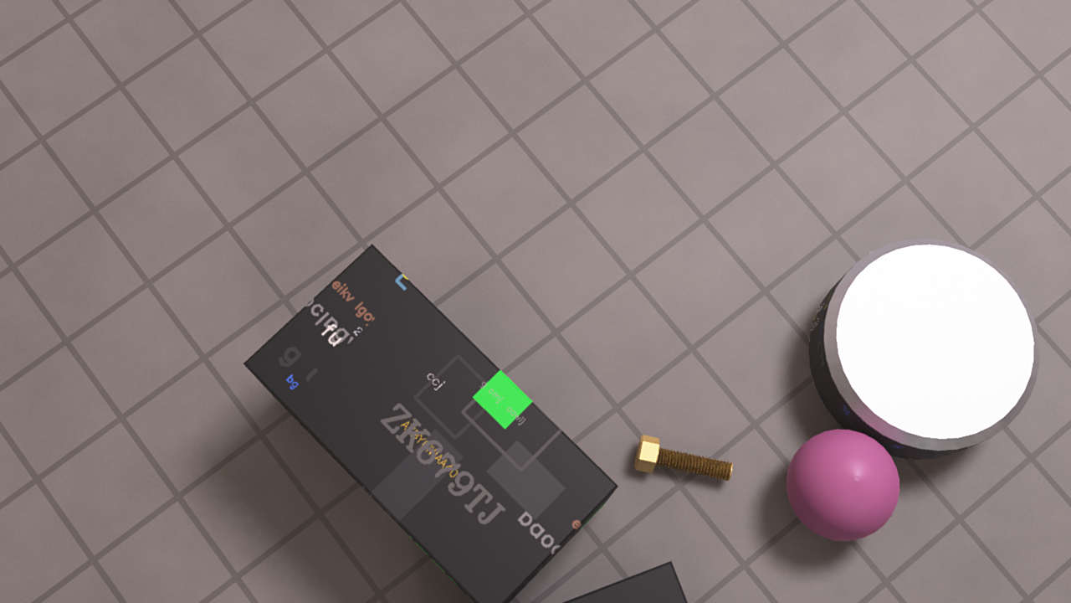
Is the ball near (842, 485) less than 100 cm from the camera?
Yes

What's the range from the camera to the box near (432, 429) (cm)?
Around 45.8 cm

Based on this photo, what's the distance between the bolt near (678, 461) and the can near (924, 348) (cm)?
Around 10.5 cm

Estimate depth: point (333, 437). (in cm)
Around 45.7 cm

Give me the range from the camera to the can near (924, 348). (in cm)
Around 50.8 cm

